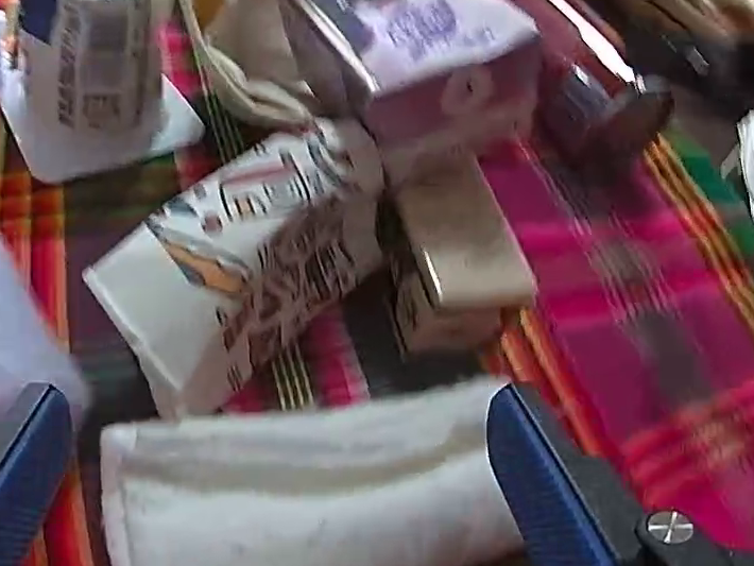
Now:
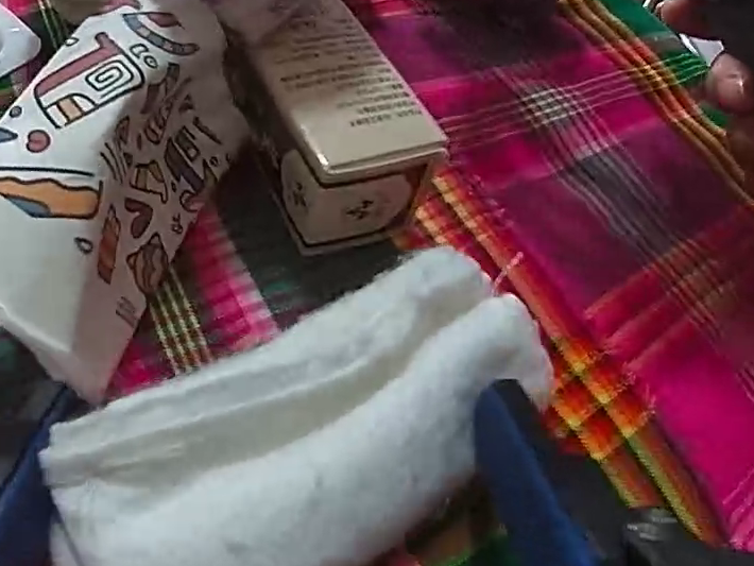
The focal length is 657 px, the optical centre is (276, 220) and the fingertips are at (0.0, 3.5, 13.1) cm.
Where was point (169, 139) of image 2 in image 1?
[314, 251]
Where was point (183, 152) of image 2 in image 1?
[321, 264]
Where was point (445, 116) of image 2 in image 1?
[536, 260]
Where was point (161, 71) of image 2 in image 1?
[325, 198]
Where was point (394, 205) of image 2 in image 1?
[484, 331]
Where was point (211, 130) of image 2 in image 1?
[350, 252]
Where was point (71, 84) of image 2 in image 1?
[250, 186]
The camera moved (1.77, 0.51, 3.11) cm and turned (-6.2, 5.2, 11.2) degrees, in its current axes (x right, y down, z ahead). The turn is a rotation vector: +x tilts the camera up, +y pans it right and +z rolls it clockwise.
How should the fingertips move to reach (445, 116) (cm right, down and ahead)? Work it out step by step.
Match in image 1: (536, 260)
Lens distortion: too large to triangulate
Estimated depth ~ 18.5 cm
Right of the camera ~ 4.9 cm
Down from the camera ~ -3.0 cm
From the fingertips = (right, down, depth) - fingertips = (4.9, -3.0, 18.5) - (0.0, 3.5, 13.1) = (4.9, -6.5, 5.4) cm
Between the fingers? no
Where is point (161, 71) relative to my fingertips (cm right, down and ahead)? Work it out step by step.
Match in image 1: (325, 198)
Lens distortion: small
Corrected for the turn = (325, 198) rotated by (6.2, -5.2, -11.2) degrees = (254, 123)
Disparity in x = 254 - 161 = 93 px
Pixels from centre = 254 - 276 = -22 px
Depth = (focal length * move right - pixels from centre * move ahead) / disparity = (657 * 1.77 - (-22) * 3.11) / 93 = (1162.89 - (-68.42)) / 93 = 1231.31 / 93 = 13.2 cm
Right of the camera = (x - centre x) * depth / focal length = (161 - 276) * 13.2 / 657 = -2.3 cm
Down from the camera = (y - centre y) * depth / focal length = (71 - 220) * 13.2 / 657 = -3.0 cm
From the fingertips = (right, down, depth) - fingertips = (-2.3, -3.0, 13.2) - (0.0, 3.5, 13.1) = (-2.3, -6.5, 0.1) cm
Between the fingers? no
